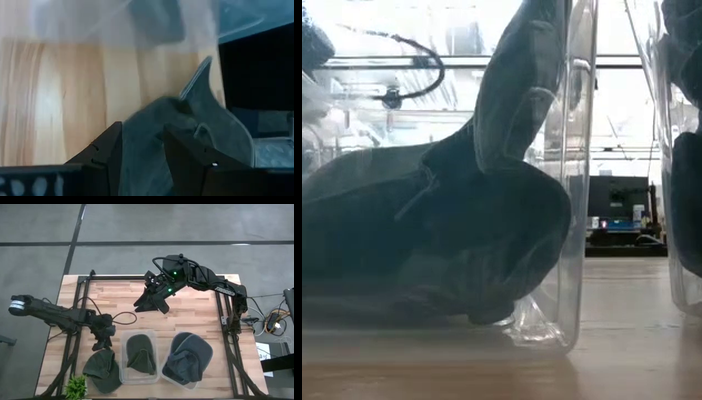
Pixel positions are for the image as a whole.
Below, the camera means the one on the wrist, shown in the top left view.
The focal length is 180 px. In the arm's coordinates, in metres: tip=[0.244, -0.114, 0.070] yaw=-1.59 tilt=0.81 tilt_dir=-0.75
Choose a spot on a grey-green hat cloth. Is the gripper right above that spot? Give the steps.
Grey-green hat cloth: pixel (209, 125)
Where the gripper would land: (105, 133)
Gap right in the picture ≈ 0.160 m
Gap up in the picture ≈ 0.013 m
Picture right, in the arm's axes = (cos(yaw), sin(yaw)) = (cos(-1.59), sin(-1.59)) = (-0.019, -1.000)
Picture up, in the arm's axes = (-sin(yaw), cos(yaw)) = (1.000, -0.019)
Move = gap right * picture right + gap up * picture up = 0.160 * (-0.019, -1.000) + 0.013 * (1.000, -0.019) = (0.010, -0.160) m
Target = tip + move = (0.244, -0.114) + (0.010, -0.160) = (0.254, -0.274) m
Length of the move = sqrt(0.010^2 + (-0.160)^2) = 0.160 m
Lined up (within 0.02 m)? 0.160 >= 0.02, so no
